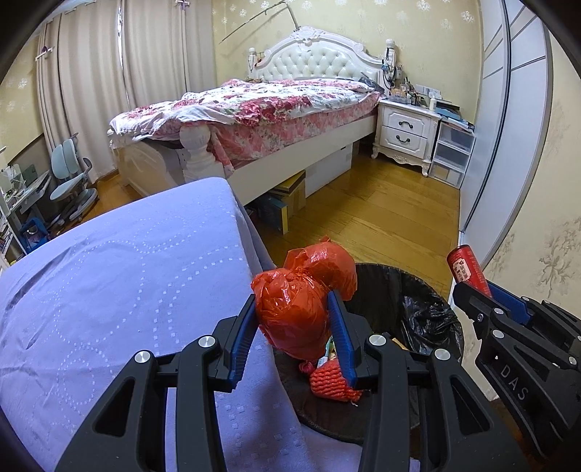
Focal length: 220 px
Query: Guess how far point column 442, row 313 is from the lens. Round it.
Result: ~0.3 m
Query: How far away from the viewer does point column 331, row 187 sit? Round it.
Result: ~1.4 m
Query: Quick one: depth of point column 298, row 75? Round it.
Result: ~2.0 m
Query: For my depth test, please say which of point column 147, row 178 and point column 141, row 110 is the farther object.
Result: point column 141, row 110
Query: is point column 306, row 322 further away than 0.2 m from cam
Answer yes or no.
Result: no
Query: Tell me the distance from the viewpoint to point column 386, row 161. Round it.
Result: ~1.8 m
